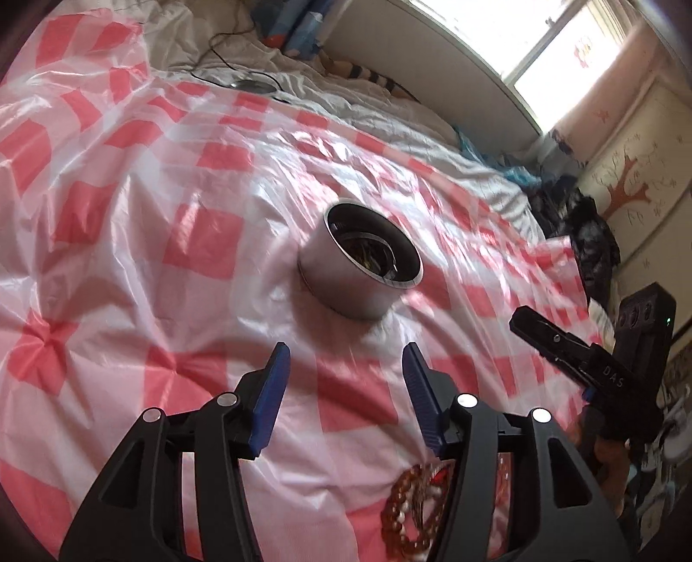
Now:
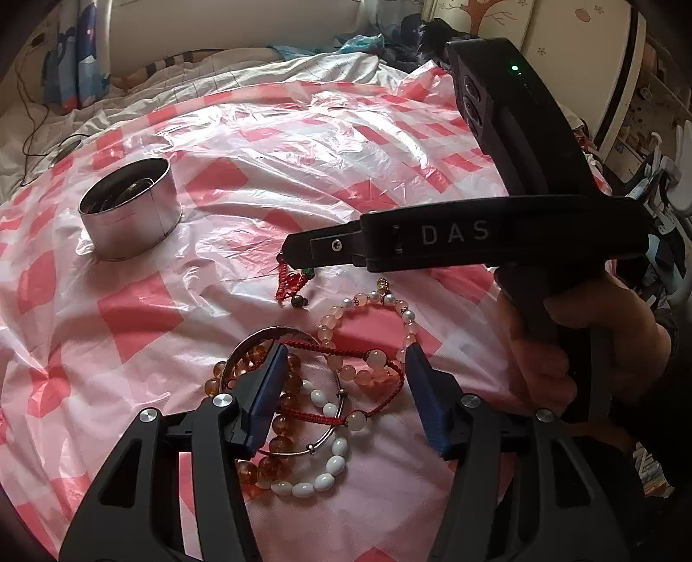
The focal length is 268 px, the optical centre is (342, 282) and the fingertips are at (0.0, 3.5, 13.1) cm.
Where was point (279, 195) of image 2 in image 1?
[466, 339]
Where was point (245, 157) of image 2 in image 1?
[451, 279]
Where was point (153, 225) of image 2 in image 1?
[384, 305]
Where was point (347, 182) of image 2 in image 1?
[499, 351]
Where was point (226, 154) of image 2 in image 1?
[438, 264]
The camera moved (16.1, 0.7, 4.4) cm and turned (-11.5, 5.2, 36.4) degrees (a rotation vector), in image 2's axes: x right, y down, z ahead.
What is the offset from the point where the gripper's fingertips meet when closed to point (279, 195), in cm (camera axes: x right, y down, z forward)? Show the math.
In image 1: (466, 339)
Lens distortion: too large to triangulate
Depth: about 22.5 cm
Right of the camera: about -5.6 cm
Down from the camera: about -7.7 cm
Offset = (right, down, depth) - fingertips = (-5.6, -7.7, 22.5) - (0.0, 3.5, 13.1) = (-5.6, -11.2, 9.4) cm
Between the fingers? no
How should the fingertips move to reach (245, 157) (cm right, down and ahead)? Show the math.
In image 1: (451, 279)
Lens distortion: too large to triangulate
Depth: about 25.2 cm
Right of the camera: about -10.5 cm
Down from the camera: about -13.4 cm
Offset = (right, down, depth) - fingertips = (-10.5, -13.4, 25.2) - (0.0, 3.5, 13.1) = (-10.5, -16.9, 12.1) cm
Between the fingers? no
